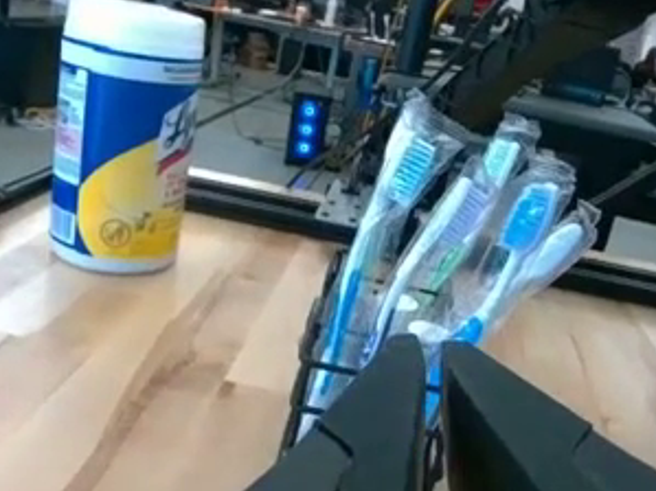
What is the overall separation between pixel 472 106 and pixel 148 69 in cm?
27.0

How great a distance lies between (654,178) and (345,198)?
0.376 metres

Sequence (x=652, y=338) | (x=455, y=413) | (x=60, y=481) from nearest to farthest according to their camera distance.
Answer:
(x=455, y=413)
(x=60, y=481)
(x=652, y=338)

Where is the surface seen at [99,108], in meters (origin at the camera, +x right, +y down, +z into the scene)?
(-0.183, -0.111, 0.581)

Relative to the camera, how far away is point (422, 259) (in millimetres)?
347

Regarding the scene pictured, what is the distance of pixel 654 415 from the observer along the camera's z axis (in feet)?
1.909

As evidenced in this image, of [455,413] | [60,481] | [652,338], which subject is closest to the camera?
[455,413]

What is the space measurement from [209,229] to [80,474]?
43.3 centimetres

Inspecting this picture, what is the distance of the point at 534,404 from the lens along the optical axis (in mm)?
81

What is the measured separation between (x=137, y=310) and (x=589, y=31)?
41.3cm

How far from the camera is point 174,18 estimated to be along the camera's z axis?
1.948 feet

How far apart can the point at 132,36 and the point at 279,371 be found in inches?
11.27

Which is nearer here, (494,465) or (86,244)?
(494,465)

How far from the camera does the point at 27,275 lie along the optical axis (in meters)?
0.608

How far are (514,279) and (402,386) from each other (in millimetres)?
260

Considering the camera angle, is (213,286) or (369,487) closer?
(369,487)

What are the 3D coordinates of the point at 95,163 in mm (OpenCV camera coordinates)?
(-192, -68, 601)

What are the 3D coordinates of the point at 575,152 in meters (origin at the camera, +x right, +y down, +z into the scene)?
(0.429, -0.161, 1.203)

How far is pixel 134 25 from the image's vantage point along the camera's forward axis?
56.7 centimetres

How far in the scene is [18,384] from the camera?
1.519 ft

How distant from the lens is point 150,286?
0.636 metres

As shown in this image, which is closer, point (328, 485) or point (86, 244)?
point (328, 485)

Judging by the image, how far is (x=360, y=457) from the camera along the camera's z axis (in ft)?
0.223
